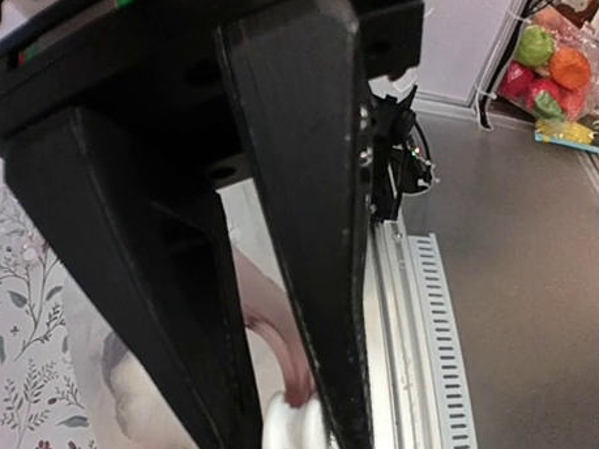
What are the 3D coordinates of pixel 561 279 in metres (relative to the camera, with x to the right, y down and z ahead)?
(0.361, 0.071, 0.536)

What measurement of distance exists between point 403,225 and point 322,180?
508mm

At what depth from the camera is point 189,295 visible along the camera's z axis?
0.07 meters

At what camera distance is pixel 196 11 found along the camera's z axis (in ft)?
0.20

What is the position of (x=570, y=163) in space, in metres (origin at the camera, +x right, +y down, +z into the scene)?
(0.505, -0.119, 0.721)

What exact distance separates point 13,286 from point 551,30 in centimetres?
92.0

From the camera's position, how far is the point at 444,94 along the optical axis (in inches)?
29.99

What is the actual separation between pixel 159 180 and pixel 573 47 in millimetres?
859

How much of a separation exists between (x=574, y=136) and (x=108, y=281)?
867mm

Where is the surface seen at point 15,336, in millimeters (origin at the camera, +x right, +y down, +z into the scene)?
(-296, 112, 387)

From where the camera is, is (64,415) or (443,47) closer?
(64,415)

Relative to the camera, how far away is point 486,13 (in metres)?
0.64

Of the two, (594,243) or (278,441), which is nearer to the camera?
(278,441)

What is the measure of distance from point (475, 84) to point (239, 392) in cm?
79.6

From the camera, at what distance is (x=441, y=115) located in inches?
28.85

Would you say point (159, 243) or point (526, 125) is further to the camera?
point (526, 125)

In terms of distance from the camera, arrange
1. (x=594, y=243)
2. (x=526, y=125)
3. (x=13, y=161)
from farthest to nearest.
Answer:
(x=526, y=125) → (x=594, y=243) → (x=13, y=161)

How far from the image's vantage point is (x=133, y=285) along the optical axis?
0.211ft

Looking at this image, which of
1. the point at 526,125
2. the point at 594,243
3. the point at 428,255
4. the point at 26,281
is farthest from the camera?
the point at 526,125

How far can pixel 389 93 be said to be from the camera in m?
0.47

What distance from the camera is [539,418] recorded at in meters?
0.41

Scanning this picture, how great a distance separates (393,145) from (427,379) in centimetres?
28.6

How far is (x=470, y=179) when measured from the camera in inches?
25.02
